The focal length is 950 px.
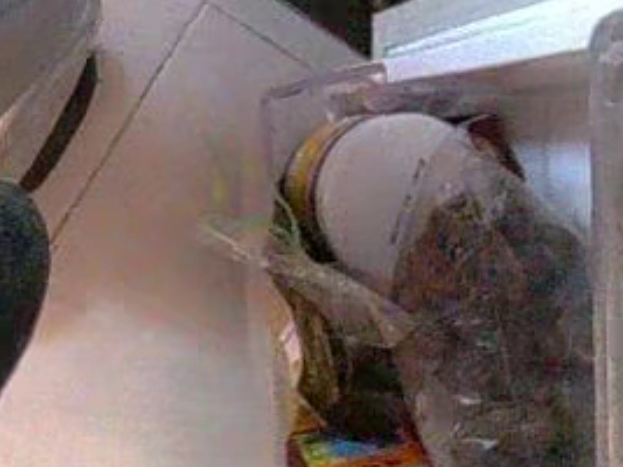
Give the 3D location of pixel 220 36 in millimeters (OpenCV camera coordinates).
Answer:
(-64, -137, 649)

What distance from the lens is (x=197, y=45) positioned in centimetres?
64.8

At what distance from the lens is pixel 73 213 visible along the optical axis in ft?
2.128

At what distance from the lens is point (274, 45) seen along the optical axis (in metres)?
0.659

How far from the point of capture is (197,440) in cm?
68.2

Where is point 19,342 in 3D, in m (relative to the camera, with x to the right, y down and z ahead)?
(-0.029, 0.011, 0.095)

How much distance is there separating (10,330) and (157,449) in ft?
1.987

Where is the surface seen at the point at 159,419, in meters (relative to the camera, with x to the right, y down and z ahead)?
(-0.107, 0.129, 0.674)

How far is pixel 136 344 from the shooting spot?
0.665 m

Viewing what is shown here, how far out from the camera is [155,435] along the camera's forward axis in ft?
2.212

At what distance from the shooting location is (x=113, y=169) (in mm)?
651

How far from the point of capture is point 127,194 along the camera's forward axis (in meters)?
0.656

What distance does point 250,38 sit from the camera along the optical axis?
655 millimetres

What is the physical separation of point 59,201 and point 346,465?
1.030 ft
